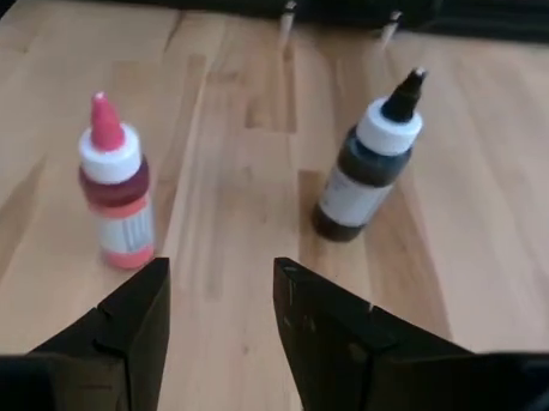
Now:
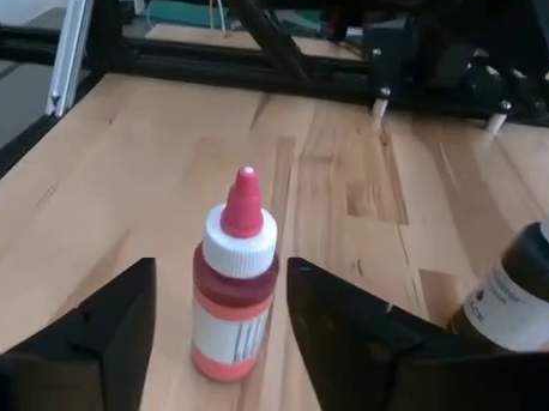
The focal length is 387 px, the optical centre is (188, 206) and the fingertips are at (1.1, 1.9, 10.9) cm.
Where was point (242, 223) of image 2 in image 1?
[107, 140]
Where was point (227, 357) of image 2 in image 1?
[122, 249]
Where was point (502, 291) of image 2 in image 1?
[336, 181]
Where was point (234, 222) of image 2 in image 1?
[100, 140]
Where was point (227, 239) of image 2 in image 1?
[98, 154]
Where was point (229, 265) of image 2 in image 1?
[105, 174]
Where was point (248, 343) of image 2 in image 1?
[136, 235]
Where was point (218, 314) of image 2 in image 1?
[105, 215]
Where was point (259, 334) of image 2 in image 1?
[145, 227]
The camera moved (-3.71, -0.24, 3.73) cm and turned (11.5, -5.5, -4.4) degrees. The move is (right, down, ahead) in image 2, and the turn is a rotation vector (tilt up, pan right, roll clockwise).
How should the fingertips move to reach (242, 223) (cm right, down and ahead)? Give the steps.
Same point in image 1: (107, 140)
Lens distortion: small
With the camera's turn undone = (107, 140) rotated by (-11.5, 5.5, 4.4) degrees = (148, 214)
Parallax in x = 148 - 242 = -94 px
Pixels from centre = 148 - 188 = -40 px
Depth = (focal length × move right - pixels from centre × move ahead) / parallax = (387 × (-3.71) - (-40) × 3.73) / (-94) = (-1435.77 - (-149.2)) / (-94) = -1286.57 / (-94) = 13.7 cm
Right of the camera = (x - centre x) × depth / focal length = (242 - 188) × 13.7 / 387 = 1.9 cm
Down from the camera = (y - centre y) × depth / focal length = (223 - 206) × 13.7 / 387 = 0.6 cm
From the fingertips = (right, down, depth) - fingertips = (1.9, 0.6, 13.7) - (1.1, 1.9, 10.9) = (0.8, -1.3, 2.8) cm
Between the fingers? no
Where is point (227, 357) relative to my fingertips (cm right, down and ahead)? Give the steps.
Same point in image 1: (122, 249)
Lens distortion: small
With the camera's turn undone = (122, 249) rotated by (-11.5, 5.5, 4.4) degrees = (152, 325)
Parallax in x = 152 - 227 = -75 px
Pixels from centre = 152 - 188 = -36 px
Depth = (focal length × move right - pixels from centre × move ahead) / parallax = (387 × (-3.71) - (-36) × 3.73) / (-75) = (-1435.77 - (-134.28)) / (-75) = -1301.49 / (-75) = 17.4 cm
Right of the camera = (x - centre x) × depth / focal length = (227 - 188) × 17.4 / 387 = 1.8 cm
Down from the camera = (y - centre y) × depth / focal length = (357 - 206) × 17.4 / 387 = 6.8 cm
From the fingertips = (right, down, depth) - fingertips = (1.8, 6.8, 17.4) - (1.1, 1.9, 10.9) = (0.7, 4.9, 6.5) cm
Between the fingers? no
